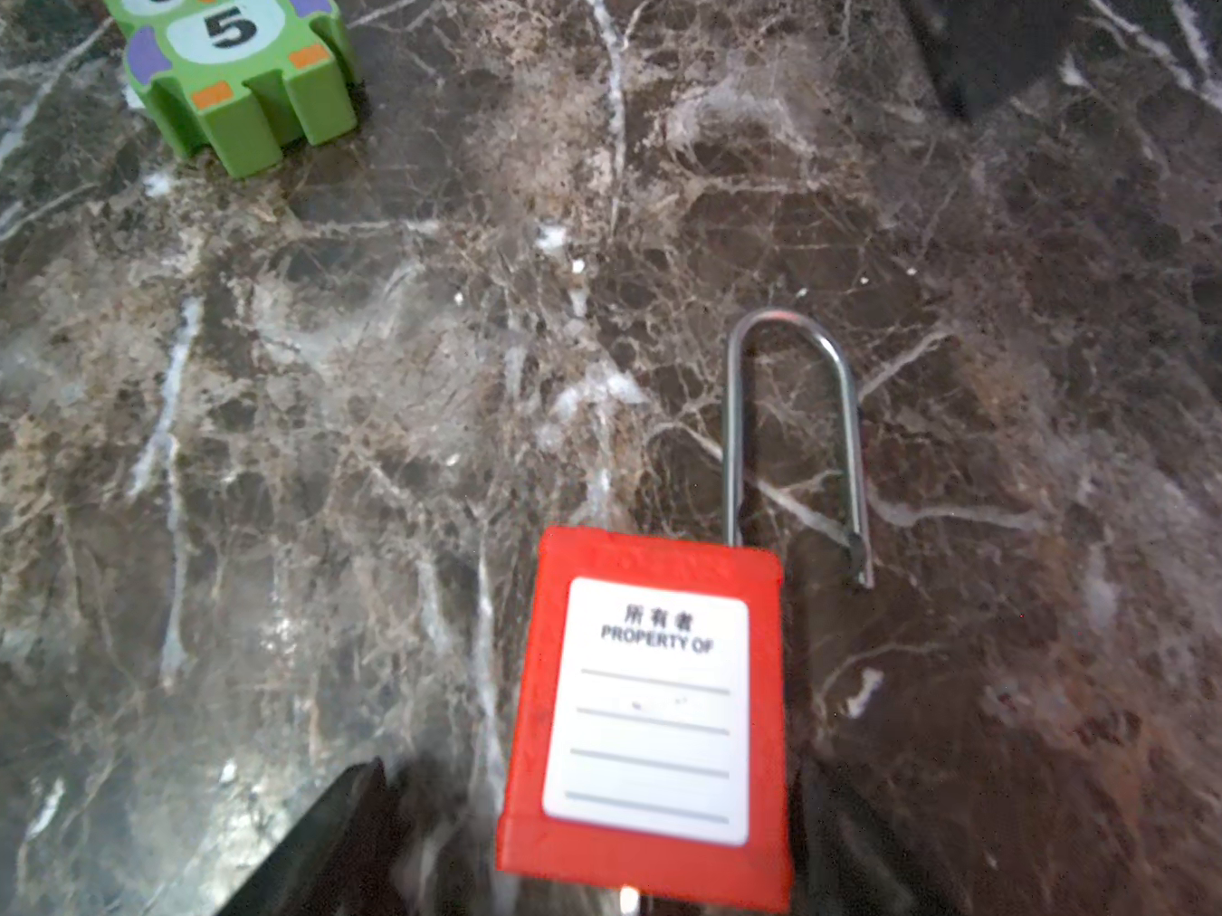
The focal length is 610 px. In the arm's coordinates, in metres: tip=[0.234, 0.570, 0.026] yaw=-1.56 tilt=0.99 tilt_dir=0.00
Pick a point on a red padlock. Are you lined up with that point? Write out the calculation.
Red padlock: pixel (648, 712)
Spot straight below the gripper: (576, 794)
Gap right in the image ~ 0.010 m
Gap up in the image ~ 0.009 m
Image right, in the arm's axes = (cos(yaw), sin(yaw)) = (cos(-1.56), sin(-1.56)) = (0.011, -1.000)
Image up, in the arm's axes = (-sin(yaw), cos(yaw)) = (1.000, 0.011)
Move = gap right * image right + gap up * image up = 0.010 * (0.011, -1.000) + 0.009 * (1.000, 0.011) = (0.009, -0.010) m
New position = tip + move = (0.234, 0.570) + (0.009, -0.010) = (0.243, 0.560) m
Distance to move = sqrt(0.009**2 + (-0.010)**2) = 0.013 m
Lined up (within 0.02 m)? 0.013 < 0.02, so yes
